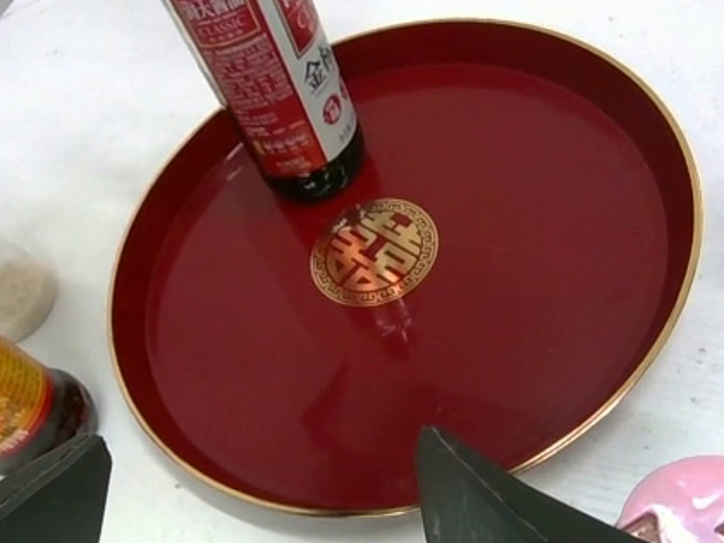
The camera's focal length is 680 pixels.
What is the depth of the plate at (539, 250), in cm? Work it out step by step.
Real size ≈ 29.0 cm
Edges: (143, 424), (671, 117)
Size in the image = √((671 − 143)² + (424 − 117)²) = 611 px
Depth = focal length × real size ÷ size in the image = 680 × 29.0 ÷ 611 = 32.3 cm
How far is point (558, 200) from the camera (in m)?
0.335
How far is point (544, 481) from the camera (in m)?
0.280
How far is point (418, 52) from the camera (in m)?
0.408
